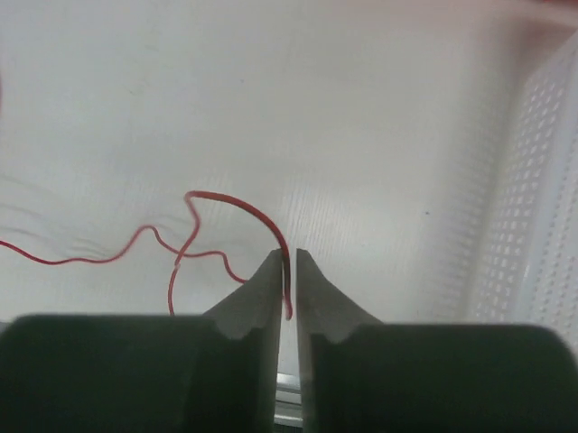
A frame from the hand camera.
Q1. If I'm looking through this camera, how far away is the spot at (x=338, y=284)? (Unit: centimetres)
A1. 34.8cm, roughly.

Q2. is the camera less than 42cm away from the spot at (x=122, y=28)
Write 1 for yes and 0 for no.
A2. 1

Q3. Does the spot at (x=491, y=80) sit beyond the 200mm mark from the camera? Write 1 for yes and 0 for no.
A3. 1

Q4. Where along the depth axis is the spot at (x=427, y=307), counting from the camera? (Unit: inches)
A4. 14.2in.

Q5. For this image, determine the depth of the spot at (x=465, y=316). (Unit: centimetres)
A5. Somewhere near 35.9cm.

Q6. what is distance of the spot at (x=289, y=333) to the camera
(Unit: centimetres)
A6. It's 34.5cm away.

